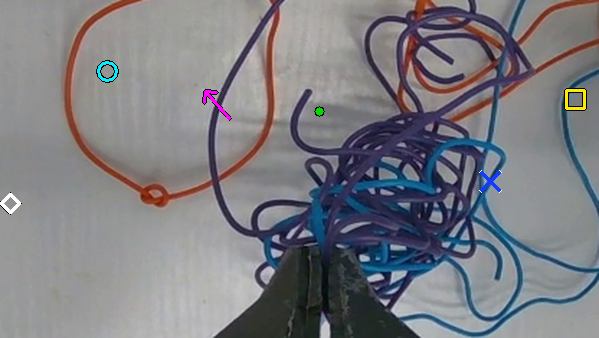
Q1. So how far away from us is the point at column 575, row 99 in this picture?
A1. About 24.5 cm.

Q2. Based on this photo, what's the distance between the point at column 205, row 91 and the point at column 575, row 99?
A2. About 14.6 cm.

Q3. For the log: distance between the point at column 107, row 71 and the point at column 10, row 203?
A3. About 5.3 cm.

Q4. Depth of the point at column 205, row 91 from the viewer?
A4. About 21.3 cm.

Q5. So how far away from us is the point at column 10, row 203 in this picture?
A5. About 20.6 cm.

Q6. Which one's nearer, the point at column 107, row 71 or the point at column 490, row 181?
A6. The point at column 107, row 71.

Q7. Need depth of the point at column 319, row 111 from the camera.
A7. About 22.3 cm.

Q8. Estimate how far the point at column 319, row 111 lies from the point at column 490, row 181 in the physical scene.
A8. About 7.6 cm.

